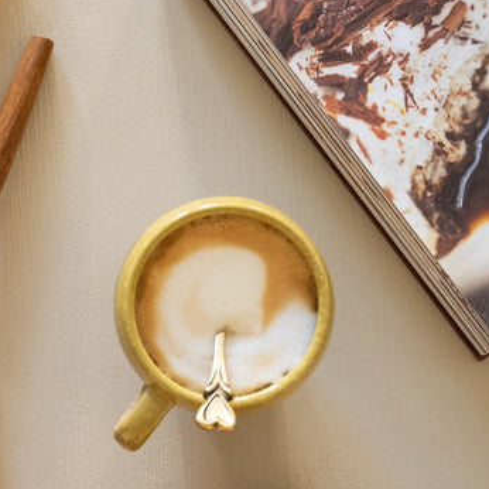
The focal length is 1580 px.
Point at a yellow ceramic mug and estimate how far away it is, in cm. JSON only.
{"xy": [228, 296], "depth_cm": 59.6}
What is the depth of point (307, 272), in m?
0.593
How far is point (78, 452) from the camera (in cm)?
65.6
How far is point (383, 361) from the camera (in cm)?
65.9
